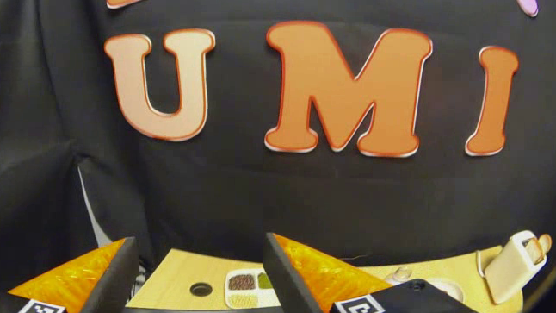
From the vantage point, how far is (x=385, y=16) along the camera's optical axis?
1.641 ft

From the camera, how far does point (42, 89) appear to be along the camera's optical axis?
592 mm

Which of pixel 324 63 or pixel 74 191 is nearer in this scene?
pixel 324 63

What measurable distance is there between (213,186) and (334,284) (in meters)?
0.662

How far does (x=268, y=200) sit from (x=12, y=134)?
0.739 m

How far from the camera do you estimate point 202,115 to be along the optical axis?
2.134 feet

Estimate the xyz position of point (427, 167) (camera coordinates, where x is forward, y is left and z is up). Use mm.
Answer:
(640, -392, -47)

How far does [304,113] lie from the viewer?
59.8cm

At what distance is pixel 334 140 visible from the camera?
616 millimetres

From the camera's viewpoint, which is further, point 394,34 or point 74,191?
point 74,191

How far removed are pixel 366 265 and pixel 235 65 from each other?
29.06 inches

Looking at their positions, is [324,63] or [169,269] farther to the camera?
[169,269]

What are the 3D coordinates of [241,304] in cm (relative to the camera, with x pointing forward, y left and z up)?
(58.4, 5.6, -41.2)

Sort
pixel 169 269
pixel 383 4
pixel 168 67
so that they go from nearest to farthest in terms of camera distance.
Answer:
pixel 383 4 → pixel 168 67 → pixel 169 269

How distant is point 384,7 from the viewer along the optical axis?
49.2 cm

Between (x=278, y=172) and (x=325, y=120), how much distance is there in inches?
7.25

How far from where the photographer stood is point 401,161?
2.074 ft

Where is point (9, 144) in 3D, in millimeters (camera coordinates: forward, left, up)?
(474, 702, 4)

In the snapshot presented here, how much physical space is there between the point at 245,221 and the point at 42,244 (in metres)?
0.663

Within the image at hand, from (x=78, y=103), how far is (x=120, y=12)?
0.361 metres

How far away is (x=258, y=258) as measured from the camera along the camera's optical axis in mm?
827

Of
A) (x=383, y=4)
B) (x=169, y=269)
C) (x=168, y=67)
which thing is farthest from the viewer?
(x=169, y=269)

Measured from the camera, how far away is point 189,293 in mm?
610
